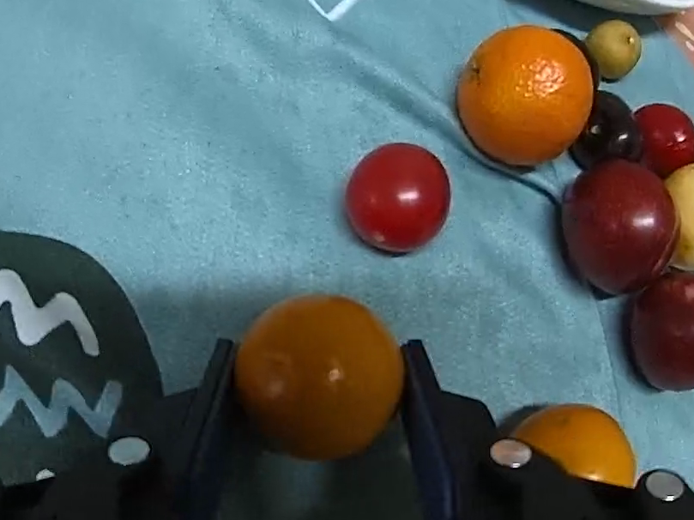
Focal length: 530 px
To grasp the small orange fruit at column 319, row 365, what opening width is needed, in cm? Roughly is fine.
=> 4 cm
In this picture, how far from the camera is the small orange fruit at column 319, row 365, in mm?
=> 99 mm
